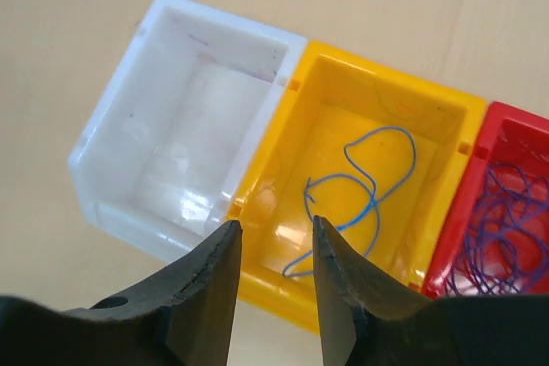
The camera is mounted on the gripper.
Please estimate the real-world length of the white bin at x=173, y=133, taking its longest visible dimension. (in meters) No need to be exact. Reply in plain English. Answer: The maximum extent of the white bin at x=173, y=133 is roughly 0.18 m.
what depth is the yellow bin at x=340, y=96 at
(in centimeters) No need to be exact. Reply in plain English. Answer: The distance between the lens and the yellow bin at x=340, y=96 is 30 cm.
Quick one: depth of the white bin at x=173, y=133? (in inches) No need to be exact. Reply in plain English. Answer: In camera coordinates, the white bin at x=173, y=133 has a depth of 14 in.
